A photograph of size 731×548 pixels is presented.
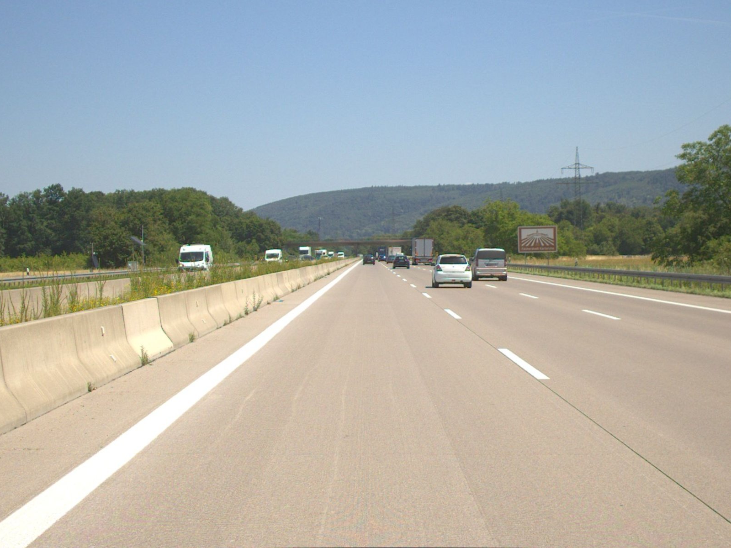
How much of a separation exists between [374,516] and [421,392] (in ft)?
26.0

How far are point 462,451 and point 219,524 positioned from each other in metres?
3.62

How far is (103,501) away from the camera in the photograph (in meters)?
9.70

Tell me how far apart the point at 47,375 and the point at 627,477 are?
6589 millimetres

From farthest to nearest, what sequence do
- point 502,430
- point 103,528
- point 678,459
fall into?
point 502,430 > point 678,459 > point 103,528

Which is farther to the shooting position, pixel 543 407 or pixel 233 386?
pixel 233 386

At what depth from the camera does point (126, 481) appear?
1041 cm

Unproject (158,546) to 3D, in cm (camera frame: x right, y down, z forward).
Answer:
(-107, 140, 812)

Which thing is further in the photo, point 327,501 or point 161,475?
point 161,475

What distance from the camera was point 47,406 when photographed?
46.7 ft

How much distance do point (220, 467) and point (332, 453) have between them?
1.09m

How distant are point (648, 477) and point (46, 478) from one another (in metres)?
4.05

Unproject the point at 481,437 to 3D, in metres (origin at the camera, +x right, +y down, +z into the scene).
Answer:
(0.96, 1.34, 12.90)

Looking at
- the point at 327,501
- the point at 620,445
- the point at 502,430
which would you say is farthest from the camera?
the point at 502,430

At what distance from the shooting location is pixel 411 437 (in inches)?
506

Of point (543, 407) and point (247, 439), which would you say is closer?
point (247, 439)

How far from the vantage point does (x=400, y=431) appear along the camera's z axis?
13236 millimetres

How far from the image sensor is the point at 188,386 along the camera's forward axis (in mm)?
17679

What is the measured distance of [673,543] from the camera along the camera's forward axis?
26.9ft

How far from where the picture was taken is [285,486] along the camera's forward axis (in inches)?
400

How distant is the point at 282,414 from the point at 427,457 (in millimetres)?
3246

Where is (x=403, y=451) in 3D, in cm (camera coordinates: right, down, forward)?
(29, 135, 1195)

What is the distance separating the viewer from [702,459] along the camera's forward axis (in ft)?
37.9
